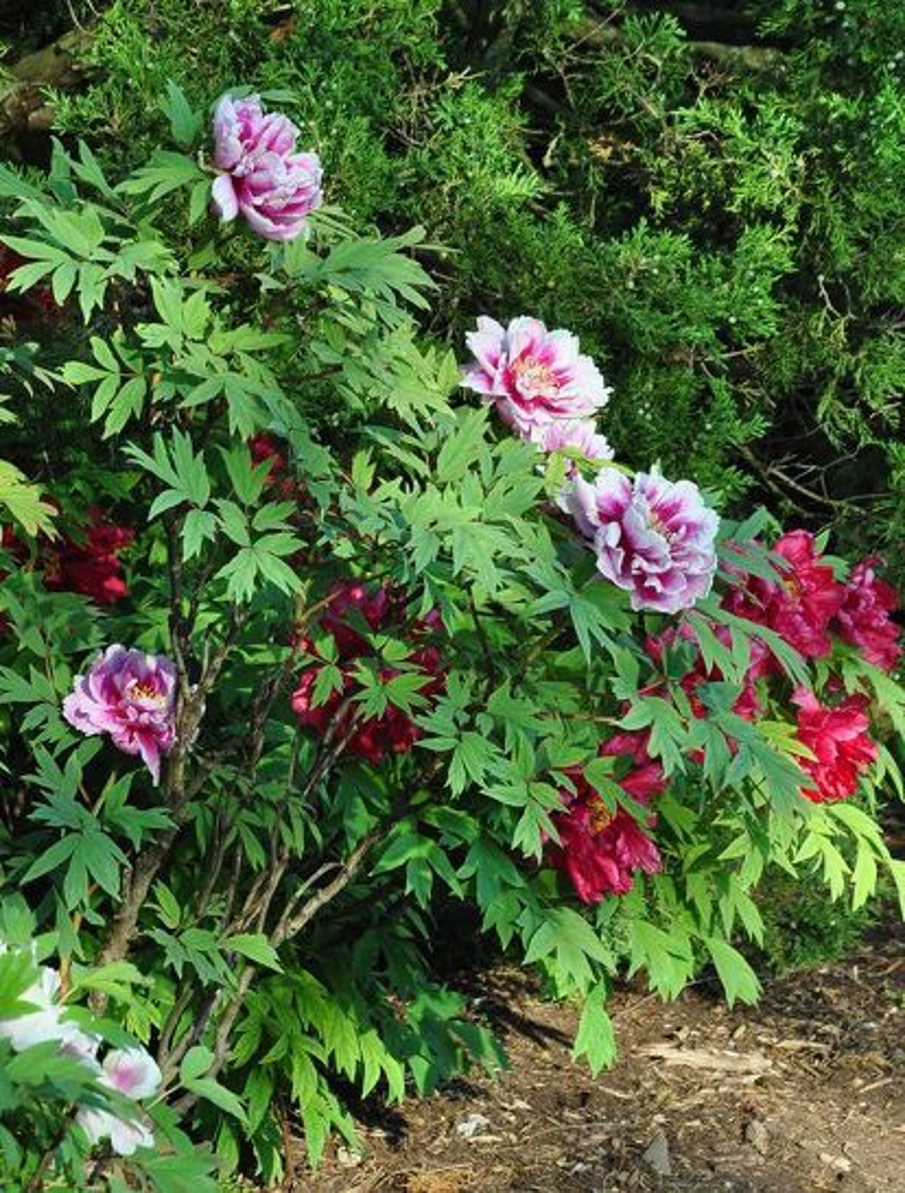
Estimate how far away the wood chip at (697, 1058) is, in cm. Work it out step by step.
Opposite edges: (638, 1054), (772, 1066)
Real size ≈ 30.0 cm
Size in pixels = √((772 - 638)² + (1066 - 1054)²) = 135 px
Focal length ≈ 2110 px
Depth = focal length × real size / size in pixels = 2110 × 30.0 / 135 = 468.9 cm
